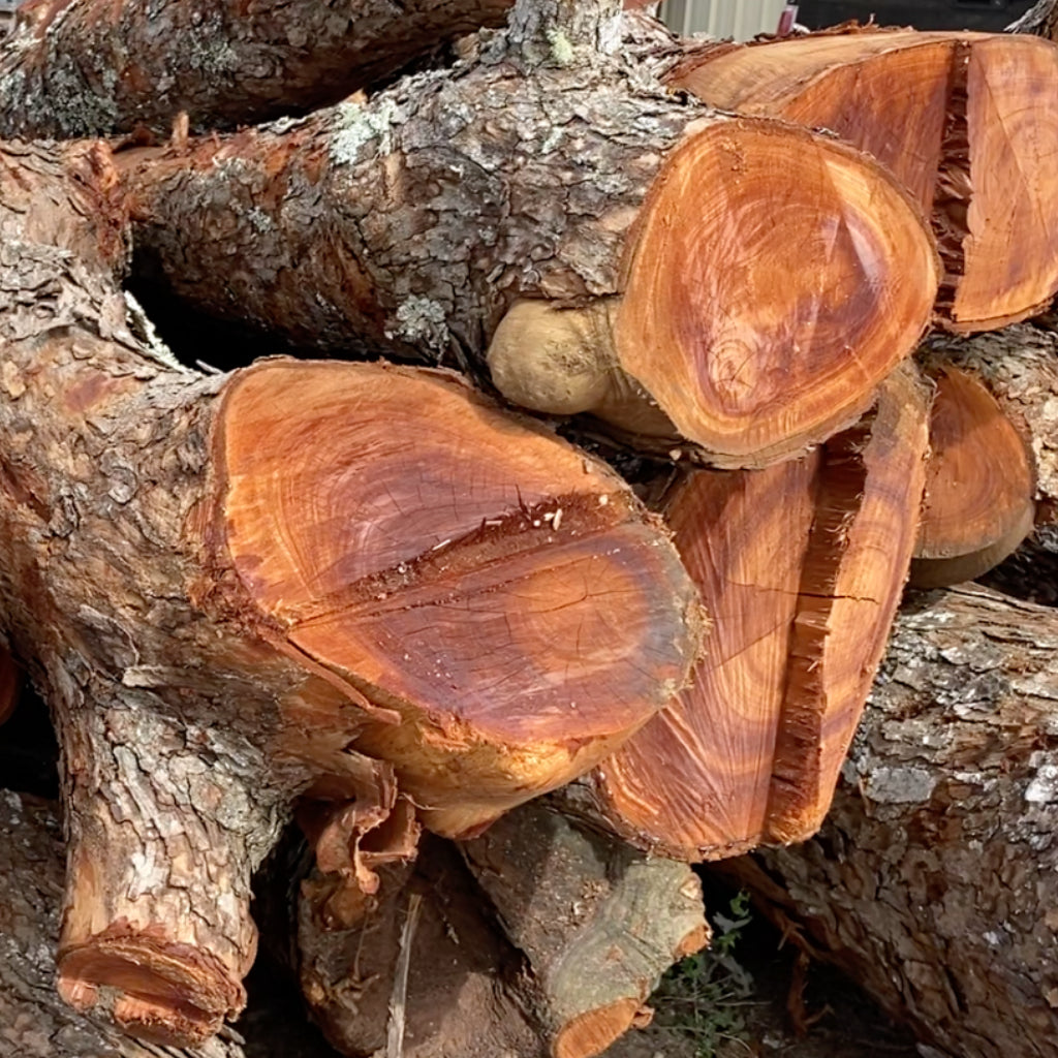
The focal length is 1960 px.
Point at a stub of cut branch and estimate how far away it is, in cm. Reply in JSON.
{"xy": [970, 485], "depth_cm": 238.6}
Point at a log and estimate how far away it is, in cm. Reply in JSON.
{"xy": [558, 247], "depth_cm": 178.1}
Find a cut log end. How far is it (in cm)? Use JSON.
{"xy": [452, 578], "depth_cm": 175.3}
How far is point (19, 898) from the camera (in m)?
2.101
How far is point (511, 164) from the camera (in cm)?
183.8
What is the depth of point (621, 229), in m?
1.751
